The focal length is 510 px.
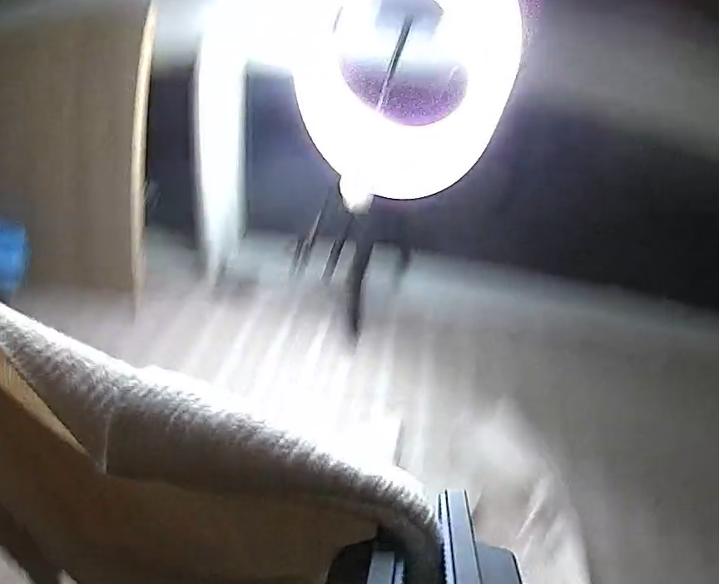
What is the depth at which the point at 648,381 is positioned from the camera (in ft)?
2.027

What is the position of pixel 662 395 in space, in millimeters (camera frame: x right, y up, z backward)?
(408, -130, -595)

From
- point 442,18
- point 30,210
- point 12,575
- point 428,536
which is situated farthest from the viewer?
point 30,210

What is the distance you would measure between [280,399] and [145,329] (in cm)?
22.9

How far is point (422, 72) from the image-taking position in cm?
53.8

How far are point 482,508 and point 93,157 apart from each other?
2.145 ft

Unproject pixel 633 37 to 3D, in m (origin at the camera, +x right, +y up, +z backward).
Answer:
(0.333, 0.344, -0.532)

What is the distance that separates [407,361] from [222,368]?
0.225m

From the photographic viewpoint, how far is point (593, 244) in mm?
710

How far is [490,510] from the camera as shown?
0.440m

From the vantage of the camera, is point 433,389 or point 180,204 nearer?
point 433,389

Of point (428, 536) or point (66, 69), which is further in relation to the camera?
point (66, 69)

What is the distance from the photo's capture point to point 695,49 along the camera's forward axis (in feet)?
1.708

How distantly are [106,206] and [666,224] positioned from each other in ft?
2.647

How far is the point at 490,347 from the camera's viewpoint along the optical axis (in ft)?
2.155

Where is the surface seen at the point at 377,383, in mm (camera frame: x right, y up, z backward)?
(20, -105, -587)

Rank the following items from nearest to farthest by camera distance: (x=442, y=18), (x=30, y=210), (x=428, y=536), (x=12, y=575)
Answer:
(x=428, y=536) → (x=12, y=575) → (x=442, y=18) → (x=30, y=210)

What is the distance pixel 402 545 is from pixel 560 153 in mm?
665

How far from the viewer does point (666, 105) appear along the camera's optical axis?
55.0 cm

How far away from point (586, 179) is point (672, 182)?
13.4 centimetres

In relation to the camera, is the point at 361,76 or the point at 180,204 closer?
the point at 361,76

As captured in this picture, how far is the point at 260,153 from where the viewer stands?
0.749 meters

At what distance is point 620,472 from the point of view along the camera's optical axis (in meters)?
0.483
